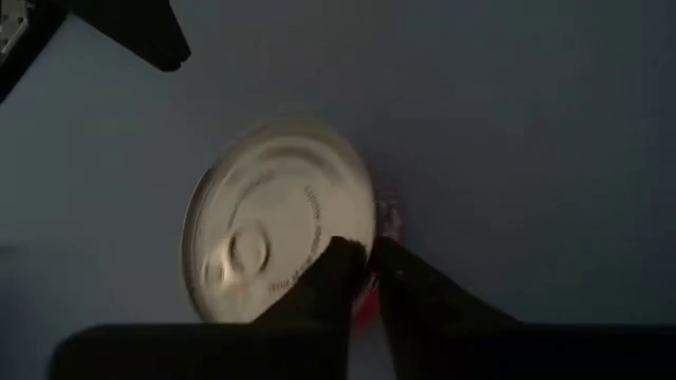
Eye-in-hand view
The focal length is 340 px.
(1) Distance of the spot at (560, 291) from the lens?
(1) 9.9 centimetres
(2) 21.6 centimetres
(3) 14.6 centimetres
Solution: (1) 9.9 centimetres
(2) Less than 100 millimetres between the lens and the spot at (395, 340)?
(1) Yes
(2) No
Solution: (1) Yes
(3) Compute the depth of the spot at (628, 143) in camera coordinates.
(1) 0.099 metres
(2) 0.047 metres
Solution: (1) 0.099 metres
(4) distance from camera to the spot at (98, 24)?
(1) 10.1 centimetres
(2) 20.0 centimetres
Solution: (1) 10.1 centimetres
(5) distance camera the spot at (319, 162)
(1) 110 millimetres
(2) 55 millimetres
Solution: (1) 110 millimetres
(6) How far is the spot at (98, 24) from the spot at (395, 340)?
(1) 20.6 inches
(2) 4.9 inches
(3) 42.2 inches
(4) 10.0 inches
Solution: (2) 4.9 inches
